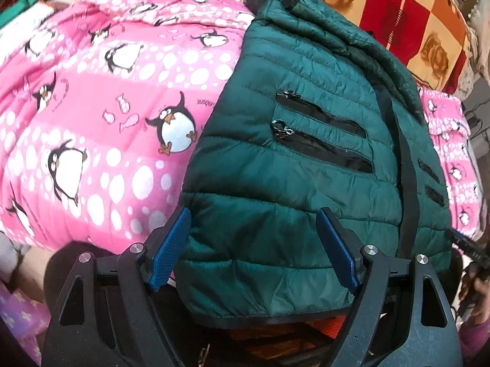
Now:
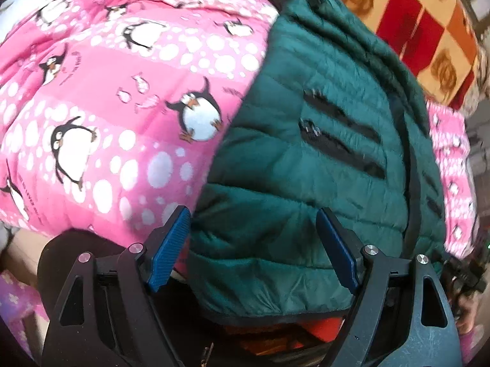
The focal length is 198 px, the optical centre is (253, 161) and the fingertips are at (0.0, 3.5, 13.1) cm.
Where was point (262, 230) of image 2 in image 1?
[237, 233]
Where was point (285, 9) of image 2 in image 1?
[259, 13]
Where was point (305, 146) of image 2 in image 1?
[277, 148]
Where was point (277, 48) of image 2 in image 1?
[248, 54]
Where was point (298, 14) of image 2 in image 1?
[271, 17]
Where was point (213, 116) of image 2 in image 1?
[189, 128]
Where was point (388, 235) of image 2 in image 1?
[380, 230]
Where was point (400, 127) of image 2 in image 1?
[388, 117]
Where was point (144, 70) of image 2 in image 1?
[125, 91]
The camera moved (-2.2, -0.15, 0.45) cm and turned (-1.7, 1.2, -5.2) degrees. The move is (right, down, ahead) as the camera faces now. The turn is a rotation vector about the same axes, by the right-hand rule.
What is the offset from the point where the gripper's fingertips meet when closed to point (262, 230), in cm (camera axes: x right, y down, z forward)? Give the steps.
Same point in image 1: (237, 233)
Lens distortion: small
Without the rotation = (237, 233) rotated by (1.7, -1.2, 5.2) degrees = (227, 225)
Parallax in x = 227 − 262 = -35 px
Pixels from centre = 227 − 253 = -26 px
Depth = (focal length × move right − pixels from centre × move ahead) ÷ parallax = (198 × (-2.2) − (-26) × 0.45) ÷ (-35) = (-435.6 − (-11.7)) ÷ (-35) = -423.9 ÷ (-35) = 12.1 cm
Right of the camera ≈ 0.6 cm
Down from the camera ≈ 4.4 cm
From the fingertips = (right, down, depth) − fingertips = (0.6, 4.4, 12.1) − (0.0, 3.5, 13.1) = (0.6, 0.9, -1.0) cm
Between the fingers? yes
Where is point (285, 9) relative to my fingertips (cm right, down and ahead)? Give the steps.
Same point in image 1: (259, 13)
Lens distortion: too large to triangulate
Depth by eye ≈ 21.3 cm
Right of the camera ≈ 4.6 cm
Down from the camera ≈ -21.5 cm
From the fingertips = (right, down, depth) − fingertips = (4.6, -21.5, 21.3) − (0.0, 3.5, 13.1) = (4.6, -25.0, 8.2) cm
Between the fingers? no
